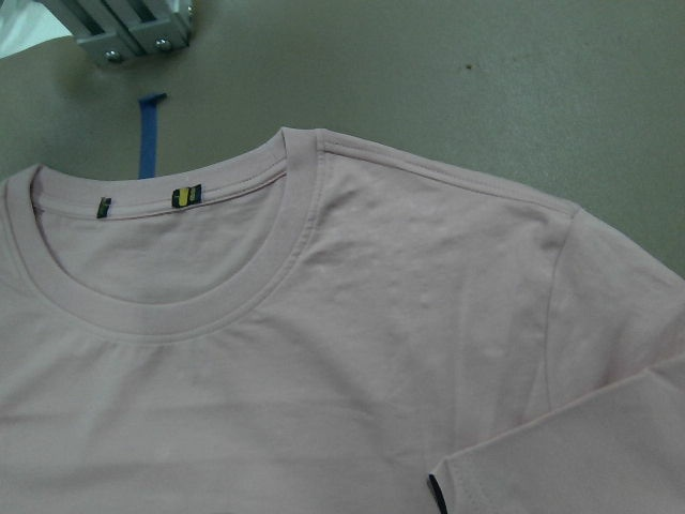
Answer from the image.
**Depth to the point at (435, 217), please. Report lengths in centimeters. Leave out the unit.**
25

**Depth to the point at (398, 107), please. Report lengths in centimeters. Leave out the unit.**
27

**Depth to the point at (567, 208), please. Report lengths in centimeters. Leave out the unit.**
23

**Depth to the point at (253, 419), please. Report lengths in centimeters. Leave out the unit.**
23

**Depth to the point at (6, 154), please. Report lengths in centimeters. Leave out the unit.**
31

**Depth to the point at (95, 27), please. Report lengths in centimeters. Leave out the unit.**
28

